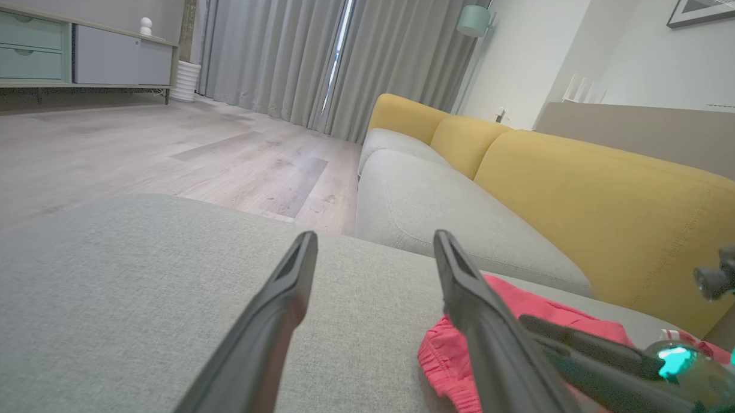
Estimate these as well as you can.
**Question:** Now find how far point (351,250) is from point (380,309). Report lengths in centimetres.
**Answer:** roughly 12.8 cm

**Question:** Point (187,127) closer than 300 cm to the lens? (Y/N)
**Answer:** Y

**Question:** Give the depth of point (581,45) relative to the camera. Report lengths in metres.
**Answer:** roughly 1.634 m

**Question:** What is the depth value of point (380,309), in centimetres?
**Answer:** roughly 29.0 cm

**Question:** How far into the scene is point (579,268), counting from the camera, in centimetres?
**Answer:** roughly 80.2 cm

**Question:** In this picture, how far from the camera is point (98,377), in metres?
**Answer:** roughly 0.166 m

